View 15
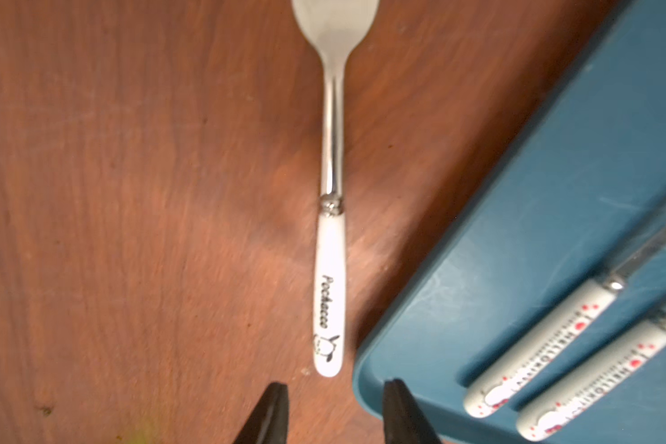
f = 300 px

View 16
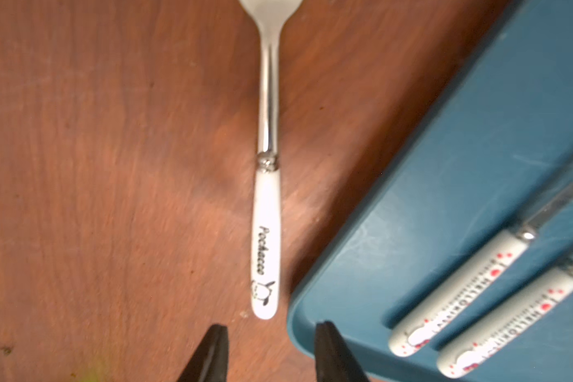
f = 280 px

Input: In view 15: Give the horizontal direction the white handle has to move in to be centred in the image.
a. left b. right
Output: a
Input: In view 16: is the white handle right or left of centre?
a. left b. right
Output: b
